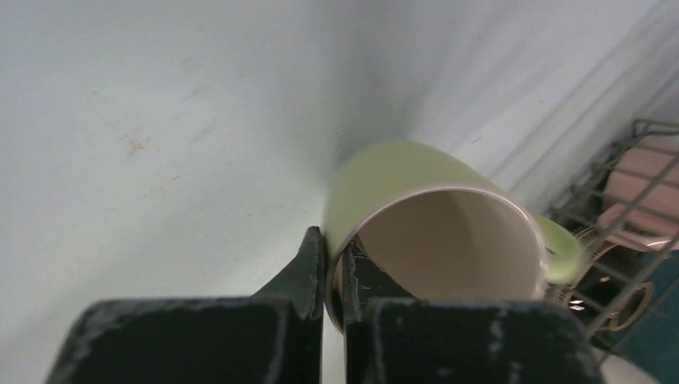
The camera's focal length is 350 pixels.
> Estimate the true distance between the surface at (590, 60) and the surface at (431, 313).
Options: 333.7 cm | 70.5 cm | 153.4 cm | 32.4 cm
32.4 cm
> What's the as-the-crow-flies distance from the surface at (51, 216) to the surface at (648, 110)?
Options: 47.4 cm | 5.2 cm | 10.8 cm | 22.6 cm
47.4 cm
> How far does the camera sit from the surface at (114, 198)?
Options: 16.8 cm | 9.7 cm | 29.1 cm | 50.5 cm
16.8 cm
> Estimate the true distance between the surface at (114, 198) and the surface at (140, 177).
1.6 cm.
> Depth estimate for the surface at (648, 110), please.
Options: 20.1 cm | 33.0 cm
33.0 cm
